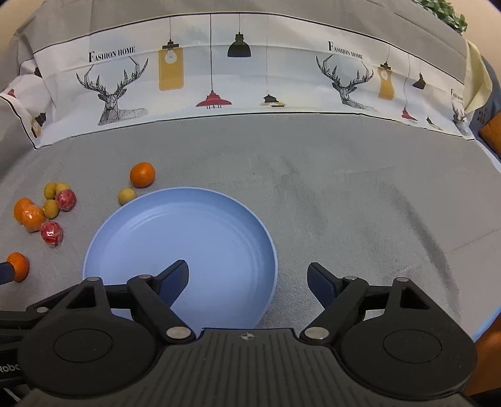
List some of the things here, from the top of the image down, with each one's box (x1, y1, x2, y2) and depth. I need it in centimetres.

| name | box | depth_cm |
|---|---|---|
| orange tangerine | [130, 162, 155, 188] | 30.3 |
| yellow-green small fruit | [44, 182, 56, 199] | 27.1 |
| yellow-green small fruit | [55, 183, 71, 195] | 27.4 |
| blue plate | [83, 187, 277, 334] | 24.7 |
| yellow-green small fruit | [118, 188, 137, 205] | 28.2 |
| red wrapped candy ball | [55, 189, 76, 211] | 26.1 |
| yellow-green small fruit | [43, 199, 59, 219] | 25.1 |
| red wrapped candy ball | [40, 221, 63, 246] | 22.1 |

